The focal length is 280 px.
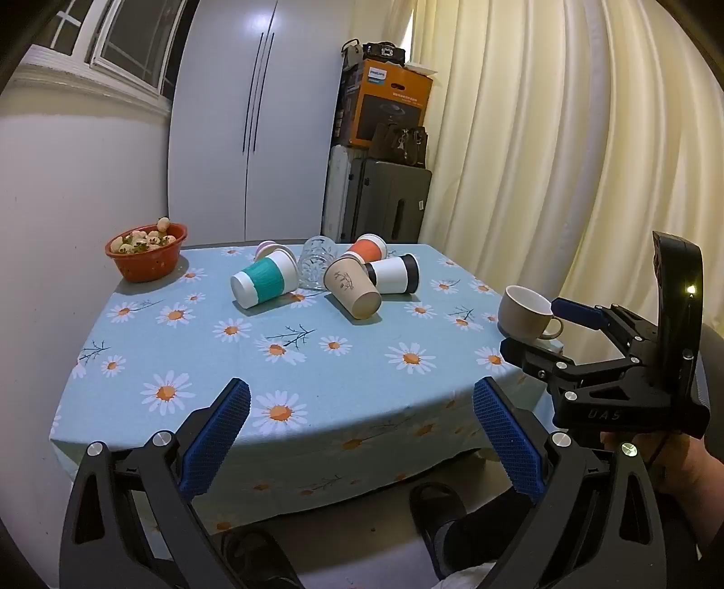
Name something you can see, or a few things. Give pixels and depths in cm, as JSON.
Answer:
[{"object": "beige mug", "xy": [527, 312], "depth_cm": 39.4}, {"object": "suitcase", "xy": [388, 199], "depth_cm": 133.9}, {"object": "pink cup", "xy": [266, 248], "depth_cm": 43.8}, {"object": "daisy tablecloth", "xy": [271, 353], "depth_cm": 33.0}, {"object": "white cabinet", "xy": [253, 127], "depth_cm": 129.4}, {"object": "black-and-white cup", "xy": [393, 274], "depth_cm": 47.4}]

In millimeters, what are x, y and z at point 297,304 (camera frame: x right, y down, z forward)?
(-104, 2, 436)

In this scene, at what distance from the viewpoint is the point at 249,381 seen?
28.4 centimetres

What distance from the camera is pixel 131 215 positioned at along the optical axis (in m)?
0.864

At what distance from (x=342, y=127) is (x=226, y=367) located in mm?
1584

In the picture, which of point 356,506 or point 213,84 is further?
point 213,84

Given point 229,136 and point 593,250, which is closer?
point 593,250

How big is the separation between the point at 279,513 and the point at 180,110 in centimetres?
181.9

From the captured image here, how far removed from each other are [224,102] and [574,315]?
1.775 meters

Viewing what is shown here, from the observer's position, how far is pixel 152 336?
0.991 ft

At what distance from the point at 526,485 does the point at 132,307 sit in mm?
513

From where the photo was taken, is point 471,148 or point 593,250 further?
point 471,148

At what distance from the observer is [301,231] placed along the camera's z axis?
1772 millimetres

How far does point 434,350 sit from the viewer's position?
386 mm

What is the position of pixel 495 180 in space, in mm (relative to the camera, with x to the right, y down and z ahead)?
(585, -541, 1054)

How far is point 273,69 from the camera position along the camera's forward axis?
3.712ft

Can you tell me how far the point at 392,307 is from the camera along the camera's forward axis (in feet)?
1.553

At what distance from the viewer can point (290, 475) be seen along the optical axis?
272mm
